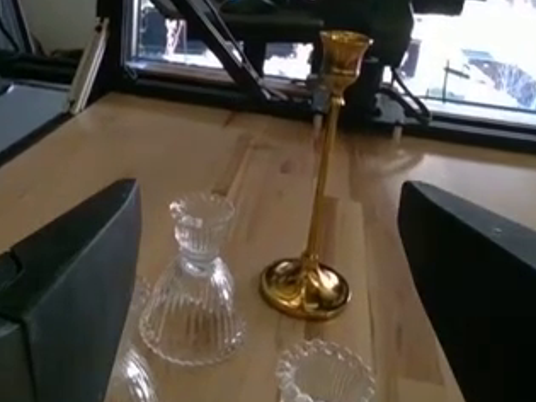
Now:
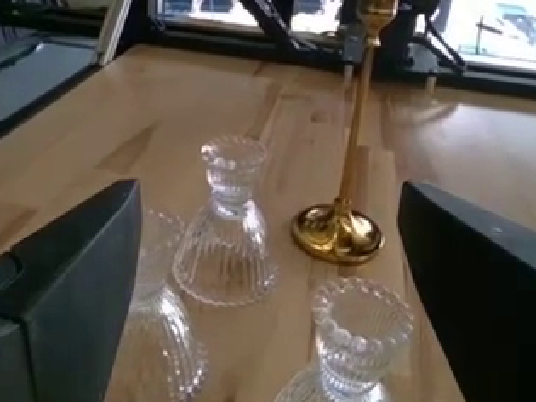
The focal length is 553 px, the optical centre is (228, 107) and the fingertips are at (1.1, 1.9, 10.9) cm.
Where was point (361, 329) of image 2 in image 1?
[324, 395]
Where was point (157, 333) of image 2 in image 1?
[121, 397]
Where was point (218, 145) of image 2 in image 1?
[186, 202]
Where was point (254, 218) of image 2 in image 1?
[221, 275]
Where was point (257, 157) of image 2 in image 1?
[224, 215]
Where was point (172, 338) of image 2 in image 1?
[137, 401]
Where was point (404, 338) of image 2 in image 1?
out of view
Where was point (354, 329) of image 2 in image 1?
[317, 394]
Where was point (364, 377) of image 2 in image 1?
out of view
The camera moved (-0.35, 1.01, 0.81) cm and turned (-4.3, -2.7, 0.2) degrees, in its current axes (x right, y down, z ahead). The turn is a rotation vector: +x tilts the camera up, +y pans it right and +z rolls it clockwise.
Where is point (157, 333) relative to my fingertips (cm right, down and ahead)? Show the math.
Same point in image 1: (121, 397)
Lens distortion: small, but the shift is too small to rely on once the turn is undone
Estimated depth ≈ 28.0 cm
Right of the camera = (x - centre x) × depth / focal length = (157 - 228) × 28.0 / 553 = -3.6 cm
Down from the camera = (y - centre y) × depth / focal length = (333 - 107) × 28.0 / 553 = 11.4 cm
Offset = (right, down, depth) - fingertips = (-3.6, 11.4, 28.0) - (1.1, 1.9, 10.9) = (-4.7, 9.5, 17.1) cm
Between the fingers? no
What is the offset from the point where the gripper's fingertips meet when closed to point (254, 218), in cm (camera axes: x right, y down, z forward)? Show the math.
Same point in image 1: (221, 275)
Lens distortion: small
Without the rotation = (221, 275) rotated by (4.3, 2.7, -0.2) degrees = (247, 231)
Disparity in y = 231 - 218 = 13 px
Pixels from centre = 231 - 107 = 124 px
Depth = (focal length × move down - pixels from centre × move ahead) / disparity = (553 × 1.01 - 124 × 0.81) / 13 = (558.53 - 100.44) / 13 = 458.09 / 13 = 35.2 cm
Right of the camera = (x - centre x) × depth / focal length = (254 - 228) × 35.2 / 553 = 1.7 cm
Down from the camera = (y - centre y) × depth / focal length = (218 - 107) × 35.2 / 553 = 7.1 cm
Offset = (right, down, depth) - fingertips = (1.7, 7.1, 35.2) - (1.1, 1.9, 10.9) = (0.6, 5.2, 24.3) cm
Between the fingers? no
